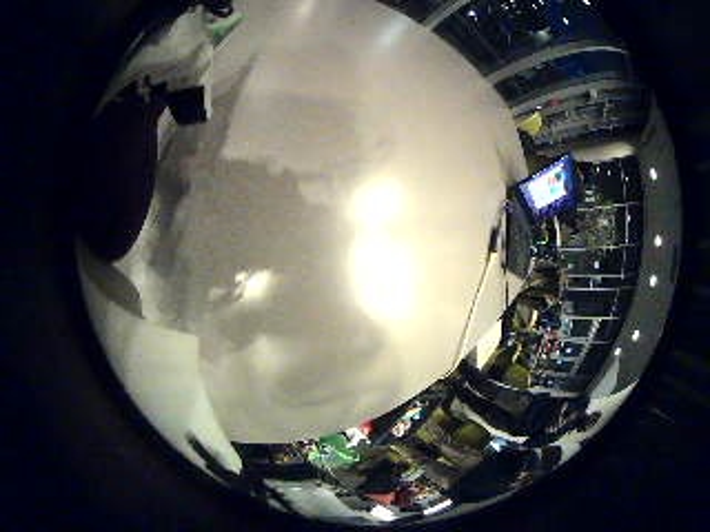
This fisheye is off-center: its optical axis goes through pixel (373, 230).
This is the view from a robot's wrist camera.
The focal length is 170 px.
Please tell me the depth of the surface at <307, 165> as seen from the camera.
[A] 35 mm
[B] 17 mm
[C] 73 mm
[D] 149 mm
[D] 149 mm
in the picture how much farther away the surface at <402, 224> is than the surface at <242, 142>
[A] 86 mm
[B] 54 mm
[A] 86 mm
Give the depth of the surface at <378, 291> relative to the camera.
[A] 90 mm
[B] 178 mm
[B] 178 mm
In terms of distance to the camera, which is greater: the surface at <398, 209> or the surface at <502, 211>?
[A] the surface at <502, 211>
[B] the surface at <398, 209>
[A] the surface at <502, 211>
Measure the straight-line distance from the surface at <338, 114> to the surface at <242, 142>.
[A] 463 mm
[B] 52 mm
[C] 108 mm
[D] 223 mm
[C] 108 mm
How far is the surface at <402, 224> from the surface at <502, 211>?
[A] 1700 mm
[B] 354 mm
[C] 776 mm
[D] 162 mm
[B] 354 mm
